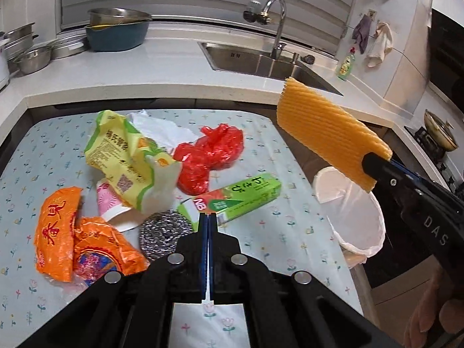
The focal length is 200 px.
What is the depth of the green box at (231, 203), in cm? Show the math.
Real size: about 5.2 cm
Opposite edges: (225, 186), (236, 217)
Apparent size = sqrt((236 - 225)^2 + (217 - 186)^2) = 33 px
Distance = focal length * real size / apparent size = 200 * 5.2 / 33 = 31.5 cm
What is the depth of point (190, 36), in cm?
84.9
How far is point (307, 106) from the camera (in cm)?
17.9
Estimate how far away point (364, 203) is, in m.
0.443
